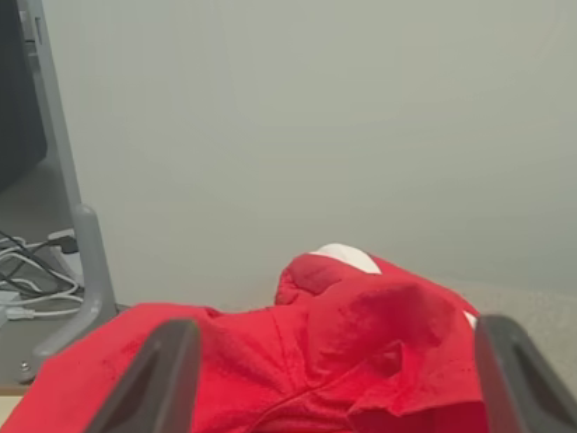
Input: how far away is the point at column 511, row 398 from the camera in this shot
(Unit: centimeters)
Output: 8.4
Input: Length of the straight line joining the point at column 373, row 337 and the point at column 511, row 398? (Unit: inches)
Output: 8.0
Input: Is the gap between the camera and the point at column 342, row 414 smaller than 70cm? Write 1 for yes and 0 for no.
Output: 1
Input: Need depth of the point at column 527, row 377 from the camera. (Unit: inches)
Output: 3.4
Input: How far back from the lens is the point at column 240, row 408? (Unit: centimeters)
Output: 27.5
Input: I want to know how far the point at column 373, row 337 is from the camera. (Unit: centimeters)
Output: 28.4
